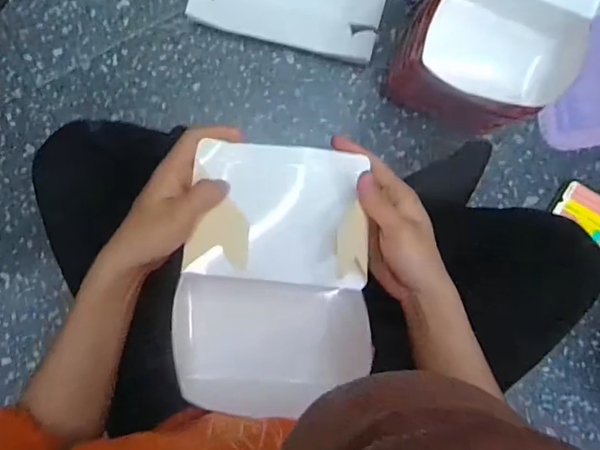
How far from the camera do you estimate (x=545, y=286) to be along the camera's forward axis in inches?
22.11

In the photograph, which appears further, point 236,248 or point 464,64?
point 464,64

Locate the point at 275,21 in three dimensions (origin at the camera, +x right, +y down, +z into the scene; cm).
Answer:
(-4.0, -32.4, 77.4)

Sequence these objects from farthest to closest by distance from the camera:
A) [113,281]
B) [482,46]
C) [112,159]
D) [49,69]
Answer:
[49,69] → [482,46] → [112,159] → [113,281]

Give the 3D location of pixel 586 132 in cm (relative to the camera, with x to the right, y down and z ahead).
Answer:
(44.5, -14.4, 79.8)

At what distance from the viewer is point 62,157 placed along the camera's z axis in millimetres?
525

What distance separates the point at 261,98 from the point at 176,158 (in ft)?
1.252

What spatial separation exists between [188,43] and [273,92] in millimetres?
159

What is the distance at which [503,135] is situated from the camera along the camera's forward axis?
0.793 metres

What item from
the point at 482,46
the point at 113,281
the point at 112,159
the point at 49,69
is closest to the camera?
the point at 113,281

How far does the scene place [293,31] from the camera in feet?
2.549

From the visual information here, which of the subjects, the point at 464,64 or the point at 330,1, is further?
the point at 330,1

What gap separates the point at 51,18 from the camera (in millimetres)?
765

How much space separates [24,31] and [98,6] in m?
0.129

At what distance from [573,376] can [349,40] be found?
0.628 metres

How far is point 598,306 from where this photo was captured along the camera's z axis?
2.615 ft

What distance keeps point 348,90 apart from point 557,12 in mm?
291

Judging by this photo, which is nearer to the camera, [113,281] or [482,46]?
[113,281]

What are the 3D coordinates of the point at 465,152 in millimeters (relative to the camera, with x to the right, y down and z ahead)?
(242, -107, 737)

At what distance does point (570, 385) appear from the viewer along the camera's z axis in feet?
2.580

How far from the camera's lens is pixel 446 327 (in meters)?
0.468

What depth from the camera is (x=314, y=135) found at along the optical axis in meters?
0.787

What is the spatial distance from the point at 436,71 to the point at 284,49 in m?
0.279
